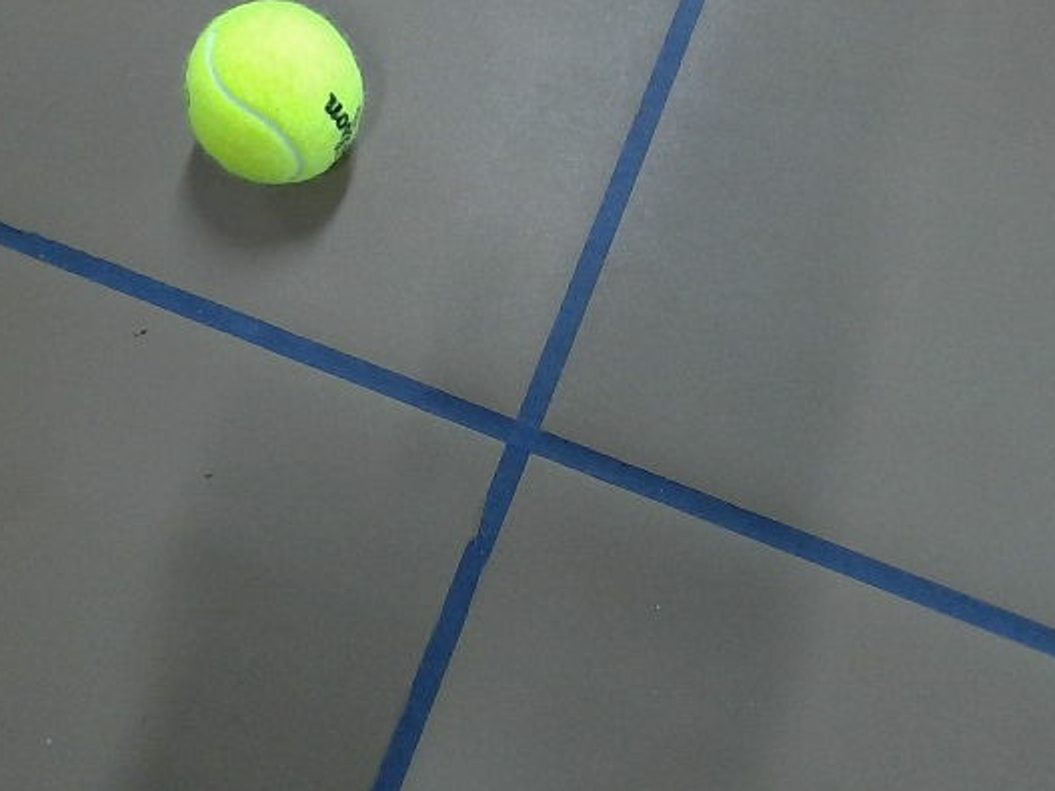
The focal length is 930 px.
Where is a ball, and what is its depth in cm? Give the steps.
Position in the image: (273, 73)
Edges: (275, 1), (275, 183)
Size in the image = 183 - 1 = 182 px
Actual size ~ 6.5 cm
Depth = focal length * actual size / size in the image = 930 * 6.5 / 182 = 33.2 cm
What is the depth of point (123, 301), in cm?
37.3
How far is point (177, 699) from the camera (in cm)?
34.5
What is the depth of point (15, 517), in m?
0.356
